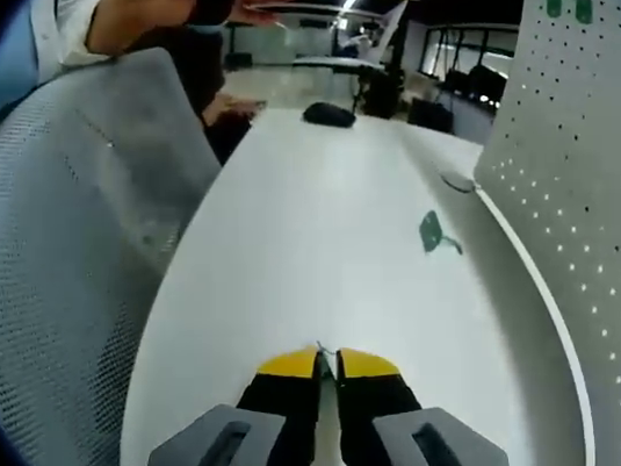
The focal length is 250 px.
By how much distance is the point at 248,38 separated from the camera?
4129 millimetres

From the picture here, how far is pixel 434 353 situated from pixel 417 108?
8.811 feet

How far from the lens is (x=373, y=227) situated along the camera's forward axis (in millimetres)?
220

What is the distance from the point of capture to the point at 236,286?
0.164 meters

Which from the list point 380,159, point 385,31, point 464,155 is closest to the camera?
point 380,159

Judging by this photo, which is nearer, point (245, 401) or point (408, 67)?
point (245, 401)

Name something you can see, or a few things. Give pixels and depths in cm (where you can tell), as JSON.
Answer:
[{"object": "black mouse", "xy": [330, 114], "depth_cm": 40.8}, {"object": "grey mesh chair", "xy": [57, 238]}, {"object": "pegboard", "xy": [603, 180]}]

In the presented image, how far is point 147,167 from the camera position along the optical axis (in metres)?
0.182

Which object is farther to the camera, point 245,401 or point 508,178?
point 508,178

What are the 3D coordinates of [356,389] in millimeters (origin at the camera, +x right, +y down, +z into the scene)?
(16, 57, 75)

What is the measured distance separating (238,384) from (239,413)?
69mm

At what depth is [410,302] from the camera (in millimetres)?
163

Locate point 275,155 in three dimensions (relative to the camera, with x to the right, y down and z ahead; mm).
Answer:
(-47, -103, 312)

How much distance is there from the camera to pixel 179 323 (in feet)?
0.450

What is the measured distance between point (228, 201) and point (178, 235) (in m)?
0.060

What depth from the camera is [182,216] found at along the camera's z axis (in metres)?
0.222

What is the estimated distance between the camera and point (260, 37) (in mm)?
4124

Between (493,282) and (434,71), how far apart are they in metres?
5.337
